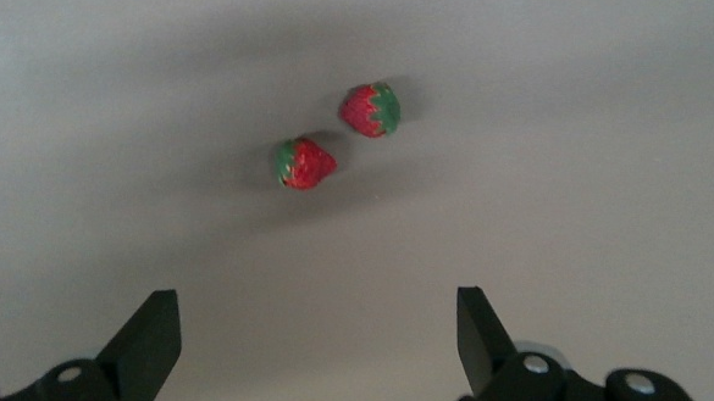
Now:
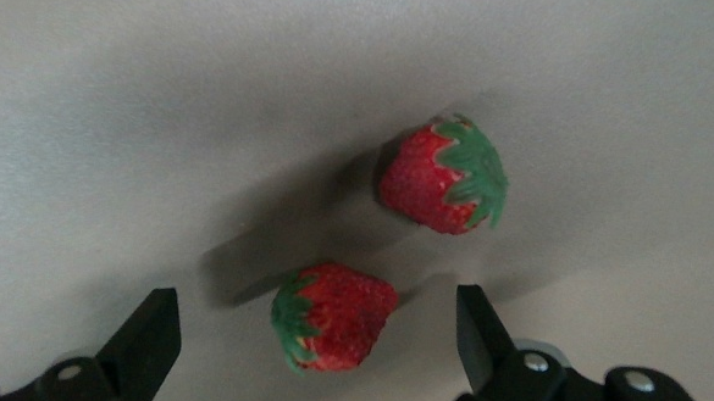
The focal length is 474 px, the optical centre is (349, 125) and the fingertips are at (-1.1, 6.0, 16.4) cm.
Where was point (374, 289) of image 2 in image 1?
[326, 157]
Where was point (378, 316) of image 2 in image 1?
[325, 167]
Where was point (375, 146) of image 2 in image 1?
[341, 89]
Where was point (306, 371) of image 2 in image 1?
[285, 185]
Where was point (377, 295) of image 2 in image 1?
[327, 160]
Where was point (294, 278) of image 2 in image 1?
[289, 141]
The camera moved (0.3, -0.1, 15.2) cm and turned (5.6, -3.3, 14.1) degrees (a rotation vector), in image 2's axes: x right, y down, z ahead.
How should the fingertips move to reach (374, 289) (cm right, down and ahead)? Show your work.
In image 1: (326, 157)
Lens distortion: small
Corrected for the turn = (326, 157) rotated by (-5.6, 3.3, -14.1) degrees = (367, 205)
Shift in y = 205 - 289 = -84 px
Pixels from centre = 205 - 125 = 80 px
Depth = (focal length * move down - pixels from centre * move ahead) / shift = (474 * (-0.1) - 80 * 15.2) / (-84) = (-47.4 - 1216) / (-84) = -1263.4 / (-84) = 15.0 cm
Right of the camera = (x - centre x) * depth / focal length = (374 - 349) * 15.0 / 474 = 0.8 cm
Down from the camera = (y - centre y) * depth / focal length = (289 - 125) * 15.0 / 474 = 5.2 cm
Offset = (right, down, depth) - fingertips = (0.8, 5.2, 15.0) - (-1.1, 6.0, 16.4) = (1.9, -0.8, -1.4) cm
Between the fingers? yes
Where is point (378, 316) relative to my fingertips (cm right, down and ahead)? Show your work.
In image 1: (325, 167)
Lens distortion: small
Corrected for the turn = (325, 167) rotated by (-5.6, 3.3, -14.1) degrees = (369, 215)
Shift in y = 215 - 316 = -101 px
Pixels from centre = 215 - 125 = 90 px
Depth = (focal length * move down - pixels from centre * move ahead) / shift = (474 * (-0.1) - 90 * 15.2) / (-101) = (-47.4 - 1368) / (-101) = -1415.4 / (-101) = 14.0 cm
Right of the camera = (x - centre x) * depth / focal length = (378 - 349) * 14.0 / 474 = 0.9 cm
Down from the camera = (y - centre y) * depth / focal length = (316 - 125) * 14.0 / 474 = 5.6 cm
Offset = (right, down, depth) - fingertips = (0.9, 5.6, 14.0) - (-1.1, 6.0, 16.4) = (2.0, -0.4, -2.4) cm
Between the fingers? yes
